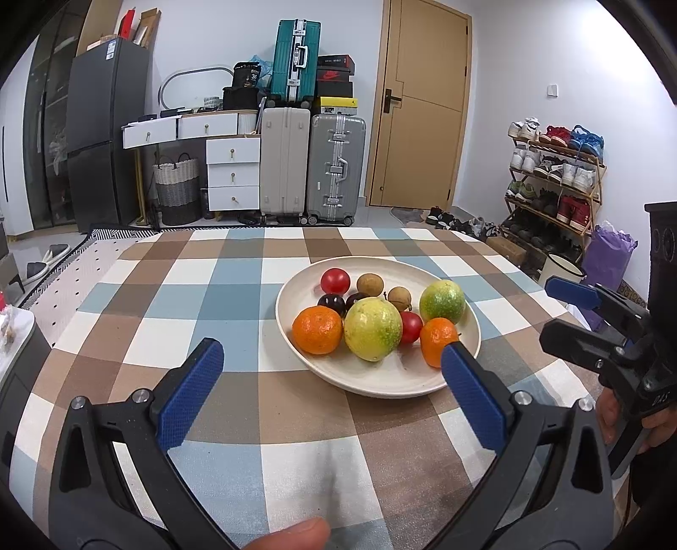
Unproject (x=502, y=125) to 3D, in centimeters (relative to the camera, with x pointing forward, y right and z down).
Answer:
(179.3, 160.4, -131.7)

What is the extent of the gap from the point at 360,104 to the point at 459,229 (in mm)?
1432

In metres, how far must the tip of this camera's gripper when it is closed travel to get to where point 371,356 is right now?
0.11

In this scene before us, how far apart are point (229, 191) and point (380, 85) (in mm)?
1643

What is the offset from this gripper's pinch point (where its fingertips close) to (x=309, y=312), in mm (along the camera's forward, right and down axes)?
(118, -21, 10)

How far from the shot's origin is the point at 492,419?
6.8 cm

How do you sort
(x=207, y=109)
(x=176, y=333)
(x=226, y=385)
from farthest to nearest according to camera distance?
(x=207, y=109), (x=176, y=333), (x=226, y=385)

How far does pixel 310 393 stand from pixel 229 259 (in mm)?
282

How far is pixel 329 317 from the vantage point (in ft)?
0.80

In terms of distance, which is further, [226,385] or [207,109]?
[207,109]

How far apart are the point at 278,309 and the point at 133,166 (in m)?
2.25

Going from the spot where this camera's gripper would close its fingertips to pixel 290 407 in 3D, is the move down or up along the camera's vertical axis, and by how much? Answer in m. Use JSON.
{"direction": "down", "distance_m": 0.087}

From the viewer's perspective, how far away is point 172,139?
1.44m

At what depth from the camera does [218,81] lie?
1.63 meters

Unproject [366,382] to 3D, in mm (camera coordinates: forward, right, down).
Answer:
(226, 33, 110)

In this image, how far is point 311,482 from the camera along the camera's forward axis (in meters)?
0.14

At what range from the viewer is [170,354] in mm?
231

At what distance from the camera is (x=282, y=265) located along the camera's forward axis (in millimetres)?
415

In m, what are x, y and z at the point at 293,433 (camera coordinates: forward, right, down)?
(0.176, -0.030, 0.134)

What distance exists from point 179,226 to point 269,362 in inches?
78.68

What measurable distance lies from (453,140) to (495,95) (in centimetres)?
72.3

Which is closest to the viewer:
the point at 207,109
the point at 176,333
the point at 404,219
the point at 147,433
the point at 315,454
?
the point at 147,433

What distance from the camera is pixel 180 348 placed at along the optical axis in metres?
0.24

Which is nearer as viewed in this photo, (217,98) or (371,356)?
(371,356)

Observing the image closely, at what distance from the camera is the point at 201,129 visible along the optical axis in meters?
1.45

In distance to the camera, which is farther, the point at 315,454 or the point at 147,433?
the point at 315,454

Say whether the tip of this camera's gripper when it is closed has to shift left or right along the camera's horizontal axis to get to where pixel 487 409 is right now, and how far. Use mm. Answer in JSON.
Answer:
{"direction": "right", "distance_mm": 57}
